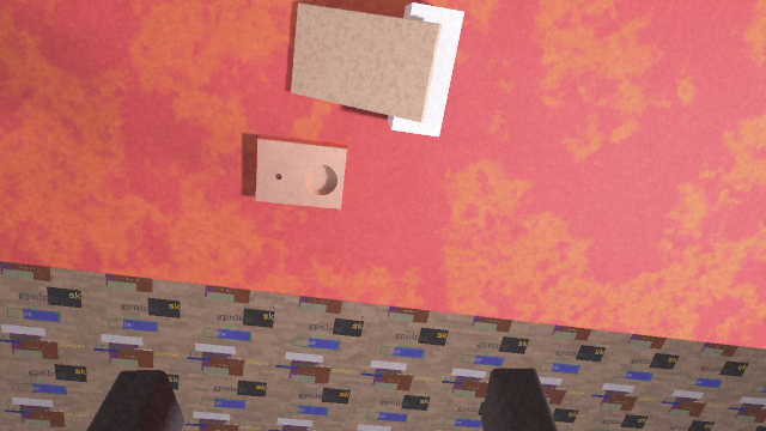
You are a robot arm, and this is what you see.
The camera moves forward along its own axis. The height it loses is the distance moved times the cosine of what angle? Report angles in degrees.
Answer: 22
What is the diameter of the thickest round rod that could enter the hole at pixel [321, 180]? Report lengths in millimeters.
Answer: 28
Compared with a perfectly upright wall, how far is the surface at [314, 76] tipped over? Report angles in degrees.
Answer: 62
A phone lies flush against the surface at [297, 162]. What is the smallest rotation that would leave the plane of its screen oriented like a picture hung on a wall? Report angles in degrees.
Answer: 90
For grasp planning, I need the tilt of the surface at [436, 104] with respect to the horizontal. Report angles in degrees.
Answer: 0
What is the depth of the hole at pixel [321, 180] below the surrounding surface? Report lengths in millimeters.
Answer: 10
